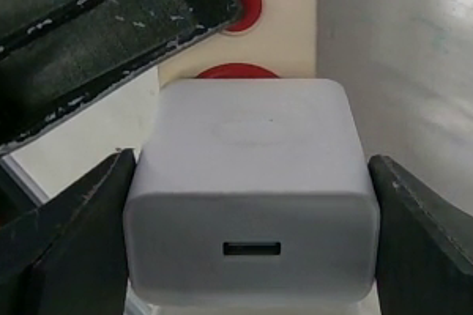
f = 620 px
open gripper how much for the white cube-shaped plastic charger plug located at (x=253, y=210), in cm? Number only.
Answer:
5.0
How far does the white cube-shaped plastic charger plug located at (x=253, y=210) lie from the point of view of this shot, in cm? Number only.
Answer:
12.8
